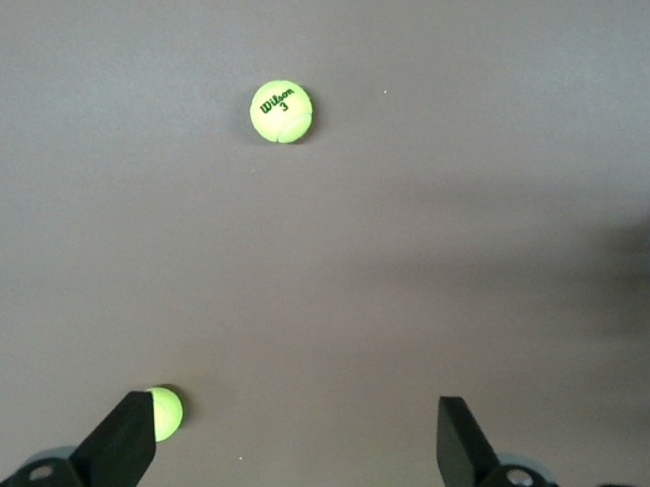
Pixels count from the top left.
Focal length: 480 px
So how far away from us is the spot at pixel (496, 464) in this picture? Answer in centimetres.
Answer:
Estimated at 11.7 centimetres.
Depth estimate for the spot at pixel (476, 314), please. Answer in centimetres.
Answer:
Somewhere near 62.3 centimetres.
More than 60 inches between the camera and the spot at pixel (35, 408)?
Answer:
no
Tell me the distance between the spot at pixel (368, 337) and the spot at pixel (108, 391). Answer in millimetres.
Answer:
Approximately 361 millimetres.
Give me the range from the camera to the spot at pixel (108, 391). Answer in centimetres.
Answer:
About 65.4 centimetres.
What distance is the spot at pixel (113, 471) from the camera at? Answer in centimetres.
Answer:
I'd say 12.4 centimetres.
